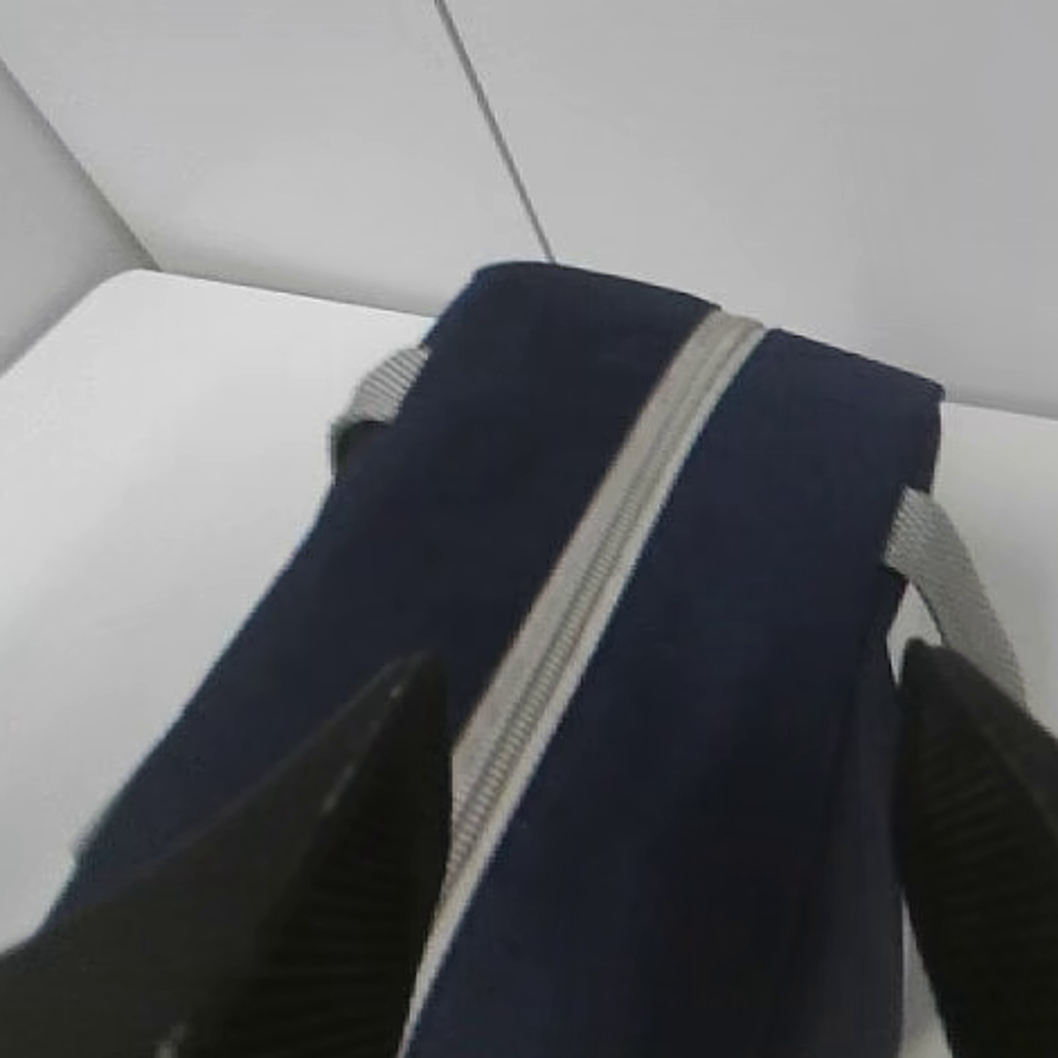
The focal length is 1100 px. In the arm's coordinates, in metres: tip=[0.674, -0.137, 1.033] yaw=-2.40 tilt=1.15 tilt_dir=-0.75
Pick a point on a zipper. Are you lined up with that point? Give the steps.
Zipper: pixel (595, 561)
Spot straight below the gripper: (740, 955)
Gap right in the image ~ -0.024 m
Gap up in the image ~ 0.075 m
Image right, in the arm's axes = (cos(yaw), sin(yaw)) = (cos(-2.40), sin(-2.40)) = (-0.737, -0.675)
Image up, in the arm's axes = (-sin(yaw), cos(yaw)) = (0.675, -0.737)
Move = gap right * image right + gap up * image up = -0.024 * (-0.737, -0.675) + 0.075 * (0.675, -0.737) = (0.068, -0.039) m
New position = tip + move = (0.674, -0.137) + (0.068, -0.039) = (0.742, -0.176) m
Distance to move = sqrt(0.068**2 + (-0.039)**2) = 0.078 m
Lined up (within 0.02 m)? 0.078 >= 0.02, so no
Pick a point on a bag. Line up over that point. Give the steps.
Bag: pixel (721, 743)
Spot straight below the gripper: (740, 955)
Gap right in the image ~ -0.001 m
Gap up in the image ~ 0.035 m
Image right, in the arm's axes = (cos(yaw), sin(yaw)) = (cos(-2.40), sin(-2.40)) = (-0.737, -0.675)
Image up, in the arm's axes = (-sin(yaw), cos(yaw)) = (0.675, -0.737)
Move = gap right * image right + gap up * image up = -0.001 * (-0.737, -0.675) + 0.035 * (0.675, -0.737) = (0.024, -0.025) m
New position = tip + move = (0.674, -0.137) + (0.024, -0.025) = (0.698, -0.162) m
Distance to move = sqrt(0.024**2 + (-0.025)**2) = 0.035 m
Already lined up (within 0.02 m)? 0.035 >= 0.02, so no
